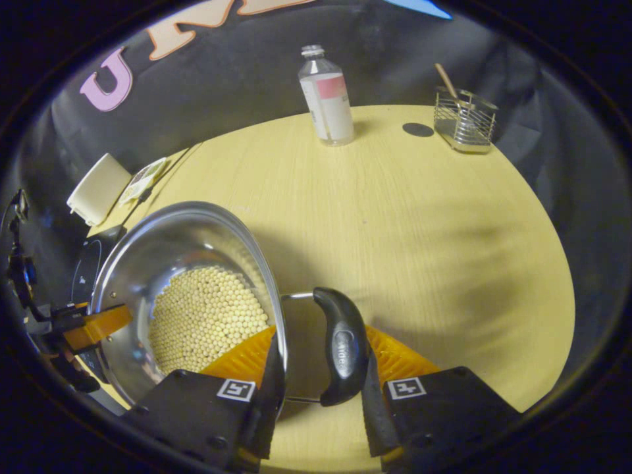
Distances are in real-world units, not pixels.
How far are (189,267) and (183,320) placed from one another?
76mm

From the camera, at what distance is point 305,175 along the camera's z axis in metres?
0.279

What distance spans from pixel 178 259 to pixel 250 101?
1.355 ft

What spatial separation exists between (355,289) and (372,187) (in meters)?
0.138

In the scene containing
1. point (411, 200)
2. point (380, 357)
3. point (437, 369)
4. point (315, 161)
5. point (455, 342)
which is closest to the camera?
point (437, 369)

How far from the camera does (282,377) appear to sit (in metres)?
0.083

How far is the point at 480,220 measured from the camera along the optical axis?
183 mm

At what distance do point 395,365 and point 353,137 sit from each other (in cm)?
33.5

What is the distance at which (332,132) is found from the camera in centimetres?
28.0

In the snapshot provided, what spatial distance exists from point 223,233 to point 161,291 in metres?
0.164

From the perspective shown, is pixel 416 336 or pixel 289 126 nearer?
pixel 416 336

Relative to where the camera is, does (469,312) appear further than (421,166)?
No

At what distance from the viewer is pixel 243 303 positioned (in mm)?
191

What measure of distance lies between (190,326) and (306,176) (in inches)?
10.28

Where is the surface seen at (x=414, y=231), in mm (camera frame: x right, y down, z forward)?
(100, -7, 197)

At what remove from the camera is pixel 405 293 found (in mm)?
167

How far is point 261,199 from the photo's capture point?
0.273m

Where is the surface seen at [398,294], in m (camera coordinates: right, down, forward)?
(0.072, 0.057, 0.168)

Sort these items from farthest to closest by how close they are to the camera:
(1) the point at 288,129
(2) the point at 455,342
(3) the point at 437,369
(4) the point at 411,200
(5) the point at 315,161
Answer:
(1) the point at 288,129 > (5) the point at 315,161 > (4) the point at 411,200 > (2) the point at 455,342 > (3) the point at 437,369

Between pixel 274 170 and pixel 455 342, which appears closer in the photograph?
pixel 455 342

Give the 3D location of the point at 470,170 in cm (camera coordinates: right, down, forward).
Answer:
(21.4, -10.6, 22.2)

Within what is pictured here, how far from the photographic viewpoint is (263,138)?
37.8cm

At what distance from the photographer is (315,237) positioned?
22.0 centimetres
